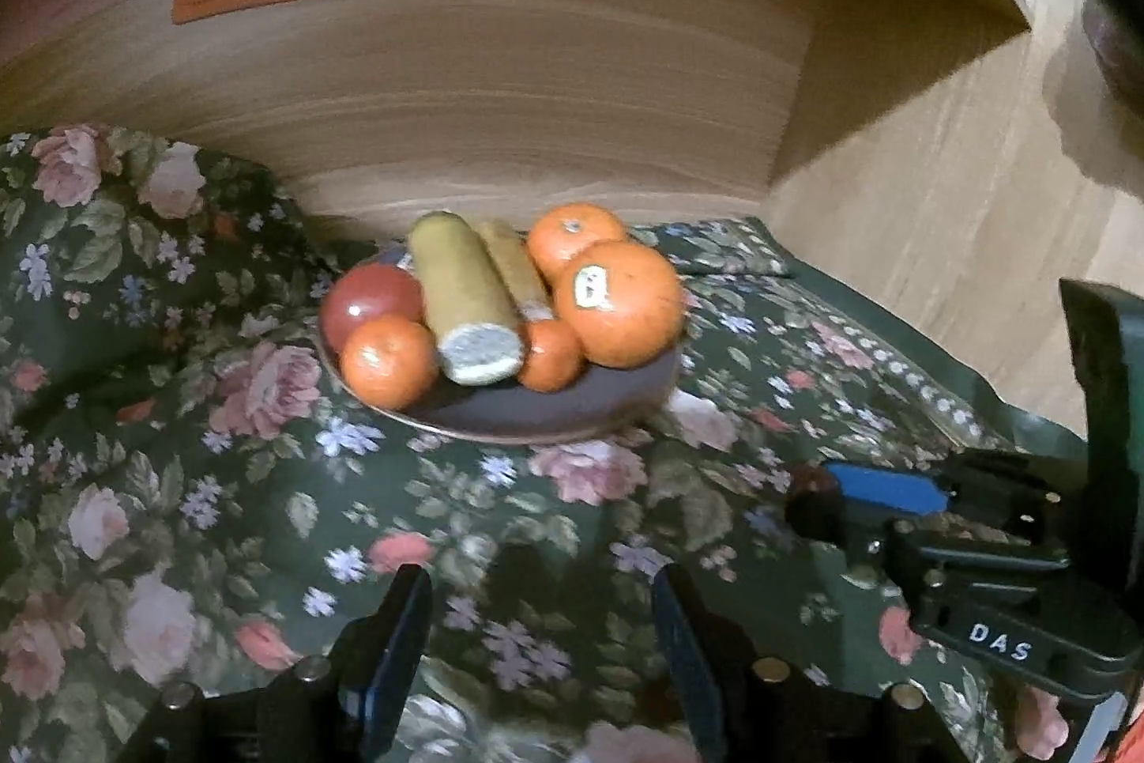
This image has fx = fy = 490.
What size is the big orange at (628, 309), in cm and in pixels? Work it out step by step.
Physical span ≈ 6.1 cm
Edges: (586, 248), (658, 353)
Span in pixels = √((658 − 586)² + (353 − 248)²) = 127 px
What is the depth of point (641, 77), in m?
0.292
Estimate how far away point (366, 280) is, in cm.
19.0
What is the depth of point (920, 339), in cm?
30.5
